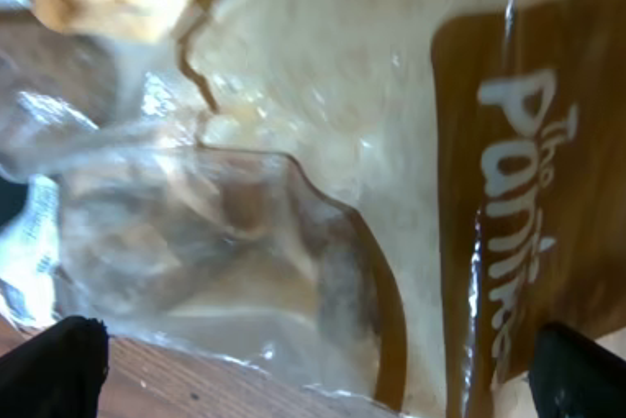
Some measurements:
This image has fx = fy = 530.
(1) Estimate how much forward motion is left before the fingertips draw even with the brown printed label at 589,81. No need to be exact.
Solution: about 3 centimetres
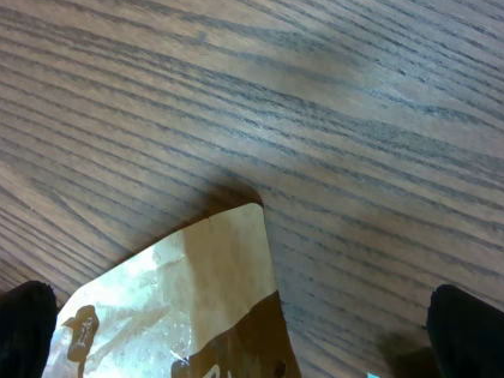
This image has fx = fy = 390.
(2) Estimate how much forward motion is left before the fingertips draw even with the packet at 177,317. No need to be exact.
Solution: about 3 centimetres
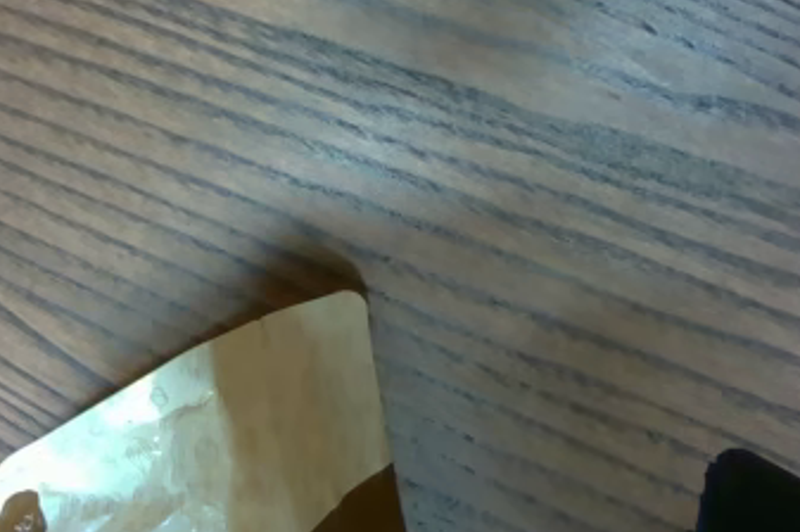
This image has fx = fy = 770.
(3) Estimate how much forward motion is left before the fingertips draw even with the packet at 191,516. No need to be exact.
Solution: about 3 centimetres
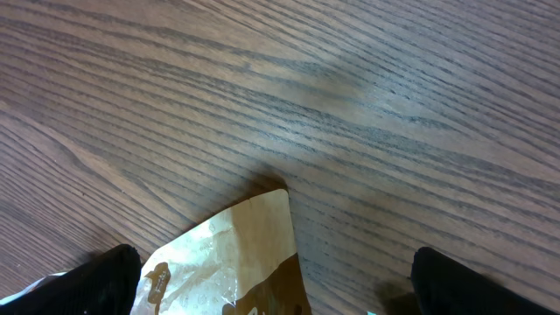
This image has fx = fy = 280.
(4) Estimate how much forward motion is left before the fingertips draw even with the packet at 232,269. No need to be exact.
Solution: about 3 centimetres
